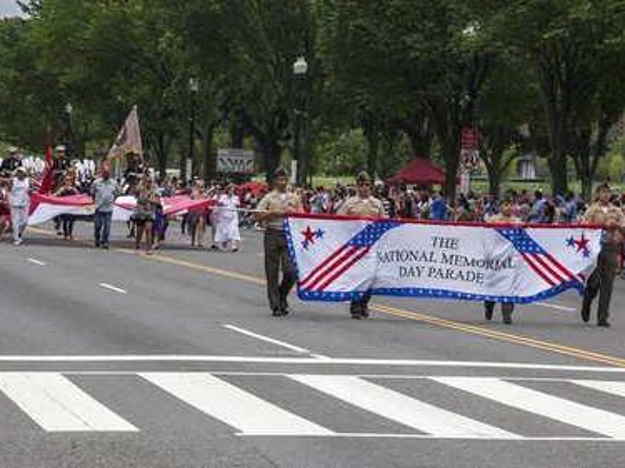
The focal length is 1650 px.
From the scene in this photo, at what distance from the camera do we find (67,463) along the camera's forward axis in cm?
995

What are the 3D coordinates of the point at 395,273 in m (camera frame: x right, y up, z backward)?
(1.10, -0.53, -21.79)

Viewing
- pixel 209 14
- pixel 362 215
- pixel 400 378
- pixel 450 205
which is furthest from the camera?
pixel 209 14

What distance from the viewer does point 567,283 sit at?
71.4ft

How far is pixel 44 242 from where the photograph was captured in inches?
1611

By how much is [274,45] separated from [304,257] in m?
45.7

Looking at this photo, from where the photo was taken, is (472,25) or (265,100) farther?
(265,100)

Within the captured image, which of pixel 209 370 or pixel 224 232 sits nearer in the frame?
pixel 209 370

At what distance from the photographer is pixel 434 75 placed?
59.6m

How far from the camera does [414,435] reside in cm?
1138

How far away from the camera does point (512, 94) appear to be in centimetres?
6441

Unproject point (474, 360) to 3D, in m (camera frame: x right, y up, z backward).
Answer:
(1.62, -1.27, -16.45)

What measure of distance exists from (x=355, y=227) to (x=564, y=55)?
3000cm

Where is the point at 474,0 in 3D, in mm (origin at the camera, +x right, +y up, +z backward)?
(4856, 7014, -49400)

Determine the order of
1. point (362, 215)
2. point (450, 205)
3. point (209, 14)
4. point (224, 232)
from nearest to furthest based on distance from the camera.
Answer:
point (362, 215), point (224, 232), point (450, 205), point (209, 14)

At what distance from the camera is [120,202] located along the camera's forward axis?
4159 centimetres

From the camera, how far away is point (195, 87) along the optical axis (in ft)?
224

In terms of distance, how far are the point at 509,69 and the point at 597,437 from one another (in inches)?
1994

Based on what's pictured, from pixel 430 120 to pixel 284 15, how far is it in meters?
7.19

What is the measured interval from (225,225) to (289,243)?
751 inches

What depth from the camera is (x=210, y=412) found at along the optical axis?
40.5 ft

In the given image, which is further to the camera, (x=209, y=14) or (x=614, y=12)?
(x=209, y=14)

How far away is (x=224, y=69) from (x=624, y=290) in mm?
42701
